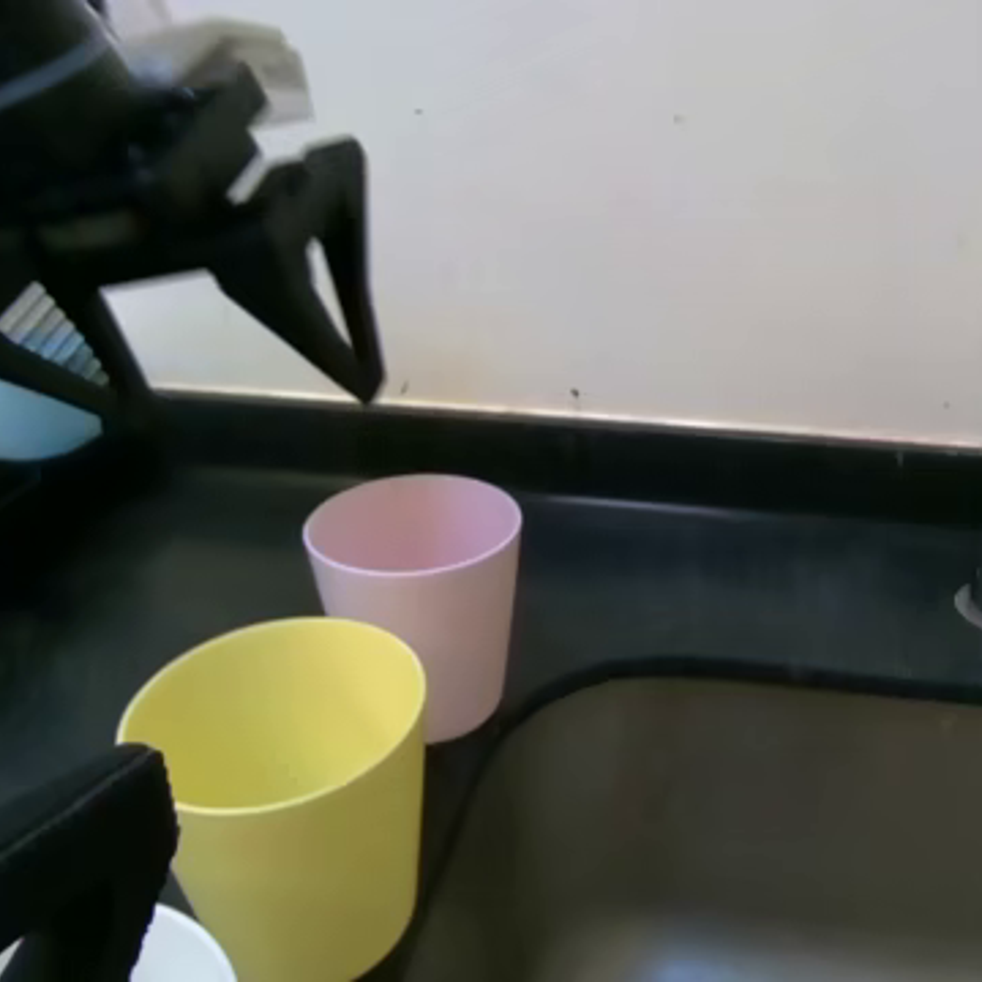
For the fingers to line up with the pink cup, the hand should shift 6.5 centimeters left.
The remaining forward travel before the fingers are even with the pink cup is 16.7 centimeters.
